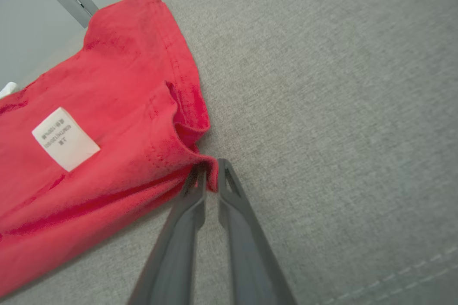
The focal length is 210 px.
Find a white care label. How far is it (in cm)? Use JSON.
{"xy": [60, 135], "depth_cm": 12.2}
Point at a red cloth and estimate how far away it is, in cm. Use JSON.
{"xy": [119, 70], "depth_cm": 17.5}
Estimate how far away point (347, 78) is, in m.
0.104
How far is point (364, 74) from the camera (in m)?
0.102
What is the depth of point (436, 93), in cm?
8.6
